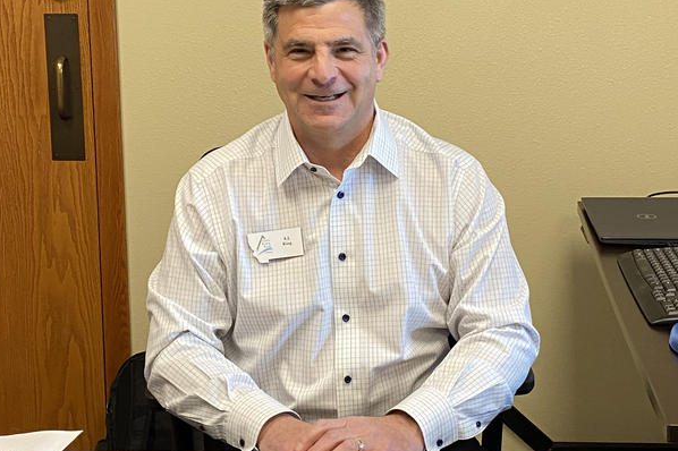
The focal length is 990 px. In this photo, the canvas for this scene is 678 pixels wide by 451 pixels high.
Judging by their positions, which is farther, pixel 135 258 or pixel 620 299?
pixel 135 258

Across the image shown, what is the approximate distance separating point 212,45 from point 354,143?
0.79 metres

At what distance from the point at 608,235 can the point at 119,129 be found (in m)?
1.26

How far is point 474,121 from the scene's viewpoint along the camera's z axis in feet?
8.17

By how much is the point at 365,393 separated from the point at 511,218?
2.96 feet

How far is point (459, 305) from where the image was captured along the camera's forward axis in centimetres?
177

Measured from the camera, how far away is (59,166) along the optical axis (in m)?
2.59

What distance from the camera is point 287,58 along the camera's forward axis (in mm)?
1783

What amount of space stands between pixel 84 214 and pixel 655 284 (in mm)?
1498

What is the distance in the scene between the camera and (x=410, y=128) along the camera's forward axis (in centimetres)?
192

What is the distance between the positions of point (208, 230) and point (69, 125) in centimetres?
93

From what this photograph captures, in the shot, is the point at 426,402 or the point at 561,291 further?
the point at 561,291

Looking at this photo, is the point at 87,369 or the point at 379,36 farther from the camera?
the point at 87,369

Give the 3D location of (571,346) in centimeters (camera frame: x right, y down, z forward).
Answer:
(62, 32, 263)

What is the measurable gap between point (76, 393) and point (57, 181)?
0.59 meters

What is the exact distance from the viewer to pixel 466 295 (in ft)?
5.82

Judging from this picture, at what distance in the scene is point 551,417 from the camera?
2.69m

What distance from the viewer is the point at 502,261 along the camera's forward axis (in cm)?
180

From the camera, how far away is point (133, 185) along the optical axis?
260 centimetres

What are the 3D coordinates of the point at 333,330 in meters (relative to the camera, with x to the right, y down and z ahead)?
(-0.01, 0.19, 1.81)

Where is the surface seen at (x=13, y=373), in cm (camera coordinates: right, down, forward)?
(-90, 41, 272)
